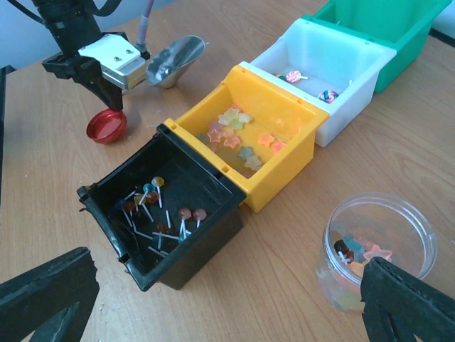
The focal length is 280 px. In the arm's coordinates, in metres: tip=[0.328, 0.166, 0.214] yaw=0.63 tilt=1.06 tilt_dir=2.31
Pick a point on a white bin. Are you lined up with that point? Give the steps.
White bin: pixel (313, 85)
Spot straight below the gripper: (270, 329)
Error right in the picture: about 0.086 m
Error up in the picture: about 0.313 m
Picture right, in the arm's axes = (cos(yaw), sin(yaw)) = (cos(0.63), sin(0.63)) = (0.808, 0.589)
Picture up, in the arm's axes = (-sin(yaw), cos(yaw)) = (-0.589, 0.808)
Move = error right * picture right + error up * picture up = 0.086 * (0.808, 0.589) + 0.313 * (-0.589, 0.808) = (-0.115, 0.304) m
Goal = tip + move = (0.328, 0.166) + (-0.115, 0.304) = (0.213, 0.470) m
Length of the move = sqrt((-0.115)^2 + 0.304^2) = 0.325 m
Lined up (within 0.02 m)? 0.325 >= 0.02, so no
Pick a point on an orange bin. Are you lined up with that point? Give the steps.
Orange bin: pixel (238, 135)
Spot straight below the gripper: (270, 329)
Error right in the picture: about -0.027 m
Error up in the picture: about 0.234 m
Picture right, in the arm's axes = (cos(yaw), sin(yaw)) = (cos(0.63), sin(0.63)) = (0.808, 0.589)
Picture up, in the arm's axes = (-sin(yaw), cos(yaw)) = (-0.589, 0.808)
Move = error right * picture right + error up * picture up = -0.027 * (0.808, 0.589) + 0.234 * (-0.589, 0.808) = (-0.160, 0.173) m
Goal = tip + move = (0.328, 0.166) + (-0.160, 0.173) = (0.168, 0.339) m
Length of the move = sqrt((-0.160)^2 + 0.173^2) = 0.236 m
Lined up (within 0.02 m)? 0.236 >= 0.02, so no
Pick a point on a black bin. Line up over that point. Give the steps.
Black bin: pixel (160, 203)
Spot straight below the gripper: (270, 329)
Error right in the picture: about -0.128 m
Error up in the picture: about 0.139 m
Picture right, in the arm's axes = (cos(yaw), sin(yaw)) = (cos(0.63), sin(0.63)) = (0.808, 0.589)
Picture up, in the arm's axes = (-sin(yaw), cos(yaw)) = (-0.589, 0.808)
Move = error right * picture right + error up * picture up = -0.128 * (0.808, 0.589) + 0.139 * (-0.589, 0.808) = (-0.185, 0.037) m
Goal = tip + move = (0.328, 0.166) + (-0.185, 0.037) = (0.143, 0.203) m
Length of the move = sqrt((-0.185)^2 + 0.037^2) = 0.189 m
Already lined up (within 0.02 m)? 0.189 >= 0.02, so no
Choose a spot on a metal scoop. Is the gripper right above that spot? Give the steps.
Metal scoop: pixel (174, 53)
Spot straight below the gripper: (270, 329)
Error right in the picture: about -0.129 m
Error up in the picture: about 0.400 m
Picture right, in the arm's axes = (cos(yaw), sin(yaw)) = (cos(0.63), sin(0.63)) = (0.808, 0.589)
Picture up, in the arm's axes = (-sin(yaw), cos(yaw)) = (-0.589, 0.808)
Move = error right * picture right + error up * picture up = -0.129 * (0.808, 0.589) + 0.400 * (-0.589, 0.808) = (-0.340, 0.247) m
Goal = tip + move = (0.328, 0.166) + (-0.340, 0.247) = (-0.012, 0.413) m
Length of the move = sqrt((-0.340)^2 + 0.247^2) = 0.420 m
Lined up (within 0.02 m)? 0.420 >= 0.02, so no
